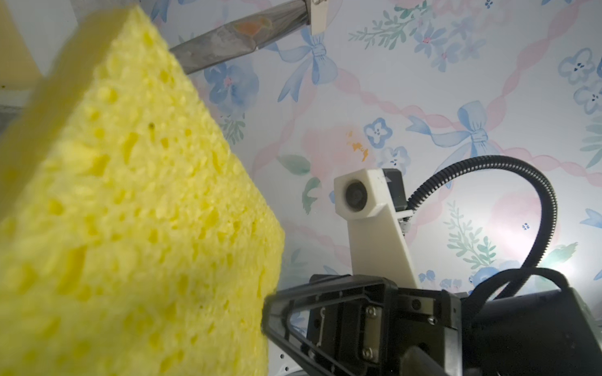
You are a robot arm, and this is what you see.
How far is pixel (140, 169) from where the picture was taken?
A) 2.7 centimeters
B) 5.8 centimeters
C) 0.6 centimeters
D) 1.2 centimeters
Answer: B) 5.8 centimeters
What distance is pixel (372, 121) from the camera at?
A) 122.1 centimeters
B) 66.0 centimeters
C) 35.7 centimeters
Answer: B) 66.0 centimeters
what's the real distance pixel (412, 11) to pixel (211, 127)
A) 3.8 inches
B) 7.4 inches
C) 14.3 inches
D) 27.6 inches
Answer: D) 27.6 inches
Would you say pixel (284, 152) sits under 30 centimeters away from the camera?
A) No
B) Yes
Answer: A) No
